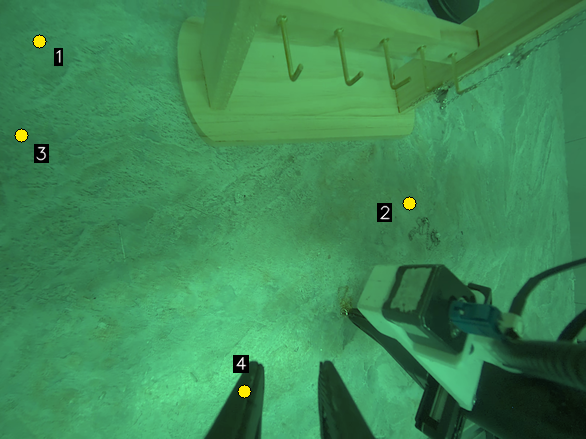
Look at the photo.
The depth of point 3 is 14.4 cm.
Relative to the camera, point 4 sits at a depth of 7.4 cm.
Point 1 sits 15.1 cm from the camera.
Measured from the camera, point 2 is 29.3 cm away.
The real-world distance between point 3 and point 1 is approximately 5.5 cm.
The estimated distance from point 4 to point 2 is 27.6 cm.
